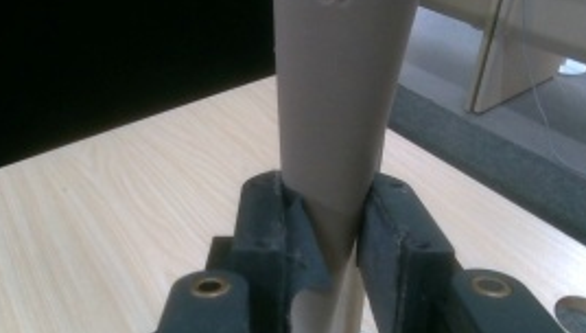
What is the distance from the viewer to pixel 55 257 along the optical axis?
0.462 metres

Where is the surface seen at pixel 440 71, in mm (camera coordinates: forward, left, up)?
(2270, -693, 447)

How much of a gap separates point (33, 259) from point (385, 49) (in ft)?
1.595

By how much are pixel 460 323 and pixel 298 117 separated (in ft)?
0.135

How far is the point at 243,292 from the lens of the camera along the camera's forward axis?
6.8 cm

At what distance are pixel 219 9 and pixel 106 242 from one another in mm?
445

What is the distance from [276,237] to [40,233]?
0.493m

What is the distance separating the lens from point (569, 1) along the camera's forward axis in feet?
5.164

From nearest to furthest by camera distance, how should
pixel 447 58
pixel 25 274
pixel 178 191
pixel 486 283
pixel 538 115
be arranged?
1. pixel 486 283
2. pixel 25 274
3. pixel 178 191
4. pixel 538 115
5. pixel 447 58

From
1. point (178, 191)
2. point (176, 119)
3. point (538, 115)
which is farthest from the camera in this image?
point (538, 115)

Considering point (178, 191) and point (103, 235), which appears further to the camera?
point (178, 191)

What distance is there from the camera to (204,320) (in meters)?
0.062

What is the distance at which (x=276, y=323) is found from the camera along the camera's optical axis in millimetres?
75

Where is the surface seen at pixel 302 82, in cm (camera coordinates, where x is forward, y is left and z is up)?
(7.8, -0.2, 1.4)

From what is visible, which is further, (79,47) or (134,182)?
(79,47)

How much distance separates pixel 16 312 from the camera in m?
0.412

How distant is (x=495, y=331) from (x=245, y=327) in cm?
3.2

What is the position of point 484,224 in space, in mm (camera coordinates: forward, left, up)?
(510, -203, -62)

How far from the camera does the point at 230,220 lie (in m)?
0.507

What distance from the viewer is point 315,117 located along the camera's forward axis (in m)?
0.081

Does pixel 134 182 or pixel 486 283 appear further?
pixel 134 182

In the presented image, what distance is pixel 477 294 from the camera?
0.226ft

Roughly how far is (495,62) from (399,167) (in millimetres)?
1494
